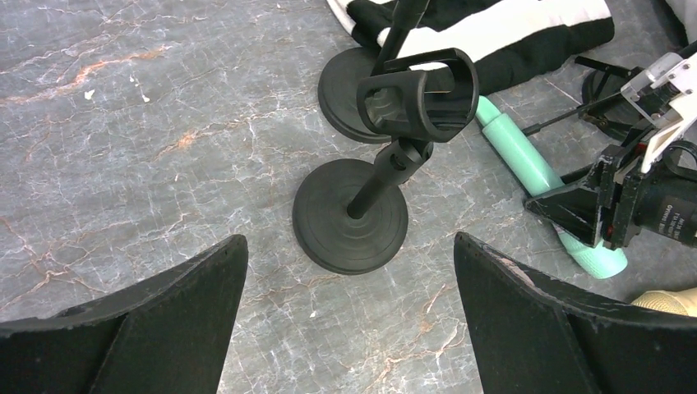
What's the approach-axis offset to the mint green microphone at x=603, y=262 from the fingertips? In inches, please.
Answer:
~3.6 inches
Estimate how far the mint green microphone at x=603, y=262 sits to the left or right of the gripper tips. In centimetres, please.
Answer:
right by 25.2 centimetres
